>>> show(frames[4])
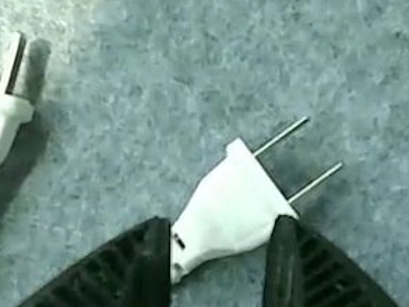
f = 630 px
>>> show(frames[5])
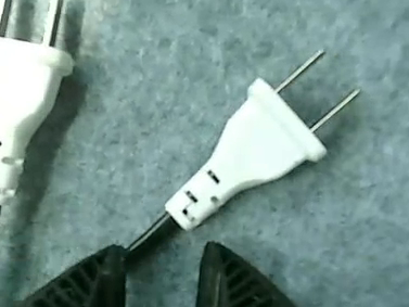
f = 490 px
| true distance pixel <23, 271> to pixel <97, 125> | 4.5 centimeters. |
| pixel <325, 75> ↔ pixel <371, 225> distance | 4.2 centimeters. |
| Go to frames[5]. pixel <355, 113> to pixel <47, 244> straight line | 9.0 centimeters. |
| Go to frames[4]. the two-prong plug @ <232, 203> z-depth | 15.0 centimeters. |
